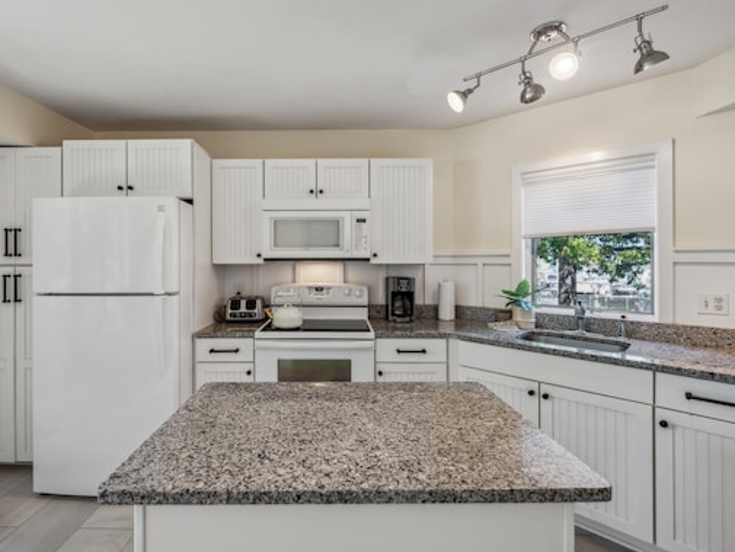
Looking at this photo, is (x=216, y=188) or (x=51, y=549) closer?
(x=51, y=549)

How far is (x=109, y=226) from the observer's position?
2.14 metres

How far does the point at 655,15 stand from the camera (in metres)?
1.81

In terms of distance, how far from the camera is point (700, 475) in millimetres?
1828

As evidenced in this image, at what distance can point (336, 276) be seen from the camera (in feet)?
10.5

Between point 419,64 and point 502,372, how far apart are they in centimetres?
180

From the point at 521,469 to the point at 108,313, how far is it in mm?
2217

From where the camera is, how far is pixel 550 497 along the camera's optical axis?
0.82m

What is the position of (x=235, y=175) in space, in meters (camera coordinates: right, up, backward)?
(-1.00, 0.75, -2.86)

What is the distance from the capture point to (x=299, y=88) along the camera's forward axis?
7.94 ft

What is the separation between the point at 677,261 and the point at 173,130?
11.7ft

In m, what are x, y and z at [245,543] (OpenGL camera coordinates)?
(-0.25, -0.55, -0.81)

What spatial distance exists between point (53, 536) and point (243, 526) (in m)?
1.91

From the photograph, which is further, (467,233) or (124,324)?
(467,233)

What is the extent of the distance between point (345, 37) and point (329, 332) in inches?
66.0

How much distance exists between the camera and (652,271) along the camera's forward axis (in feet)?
8.28

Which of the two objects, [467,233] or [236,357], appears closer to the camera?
[236,357]

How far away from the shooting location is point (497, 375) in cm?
241

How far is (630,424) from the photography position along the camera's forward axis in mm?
1984

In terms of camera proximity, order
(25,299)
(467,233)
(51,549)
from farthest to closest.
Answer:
(467,233), (25,299), (51,549)

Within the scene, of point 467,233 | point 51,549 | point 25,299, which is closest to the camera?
point 51,549

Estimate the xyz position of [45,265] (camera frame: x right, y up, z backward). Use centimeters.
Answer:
(-185, 6, -211)

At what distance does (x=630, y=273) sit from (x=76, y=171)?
360 cm
